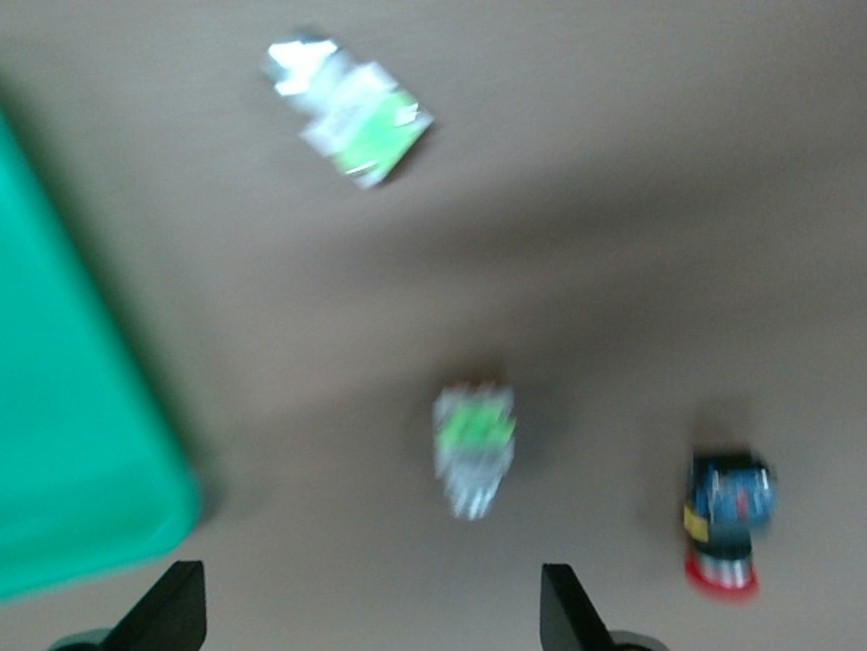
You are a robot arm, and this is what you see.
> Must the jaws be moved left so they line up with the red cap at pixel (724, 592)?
no
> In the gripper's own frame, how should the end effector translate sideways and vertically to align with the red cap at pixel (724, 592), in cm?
19.4 centimetres to the right, 8.9 centimetres down
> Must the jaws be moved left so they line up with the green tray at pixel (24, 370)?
yes
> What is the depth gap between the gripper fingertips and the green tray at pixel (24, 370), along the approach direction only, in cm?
15.0 centimetres
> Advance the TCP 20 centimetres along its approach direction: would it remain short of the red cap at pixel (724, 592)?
no
